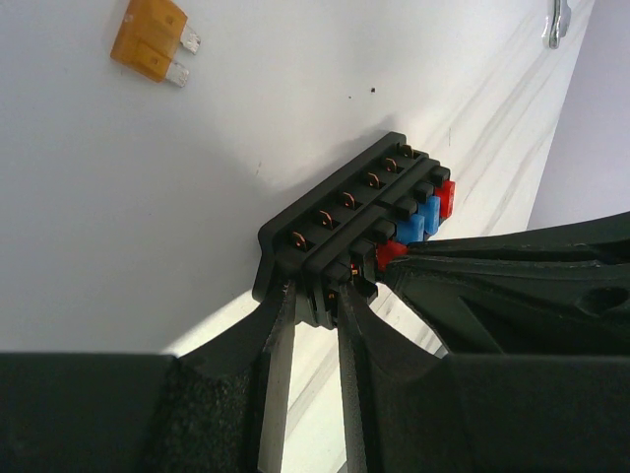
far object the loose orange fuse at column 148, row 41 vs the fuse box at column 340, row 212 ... The fuse box
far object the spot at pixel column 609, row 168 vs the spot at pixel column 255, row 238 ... The spot at pixel column 609, row 168
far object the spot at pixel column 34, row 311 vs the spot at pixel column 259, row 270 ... The spot at pixel column 259, row 270
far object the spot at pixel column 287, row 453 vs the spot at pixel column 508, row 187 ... The spot at pixel column 508, row 187
